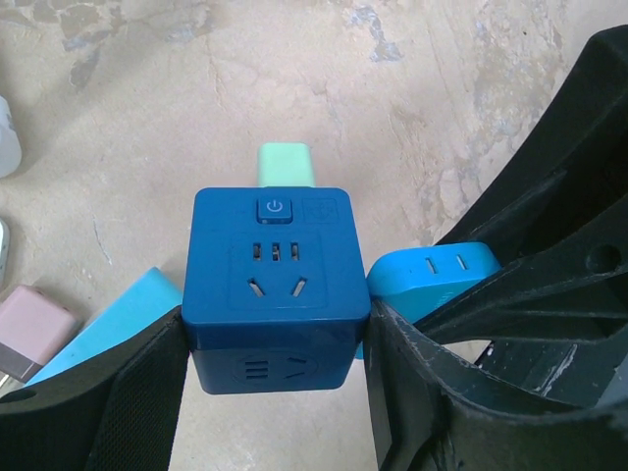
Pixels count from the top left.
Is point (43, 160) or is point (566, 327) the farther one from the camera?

point (43, 160)

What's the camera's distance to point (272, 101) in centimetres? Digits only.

33.4

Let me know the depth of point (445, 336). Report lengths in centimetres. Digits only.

16.7

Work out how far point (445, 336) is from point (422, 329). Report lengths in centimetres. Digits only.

1.0

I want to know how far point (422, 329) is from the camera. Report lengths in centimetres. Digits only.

16.5

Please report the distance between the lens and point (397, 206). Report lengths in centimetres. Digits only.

35.5

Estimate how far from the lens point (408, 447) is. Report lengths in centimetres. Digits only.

9.0

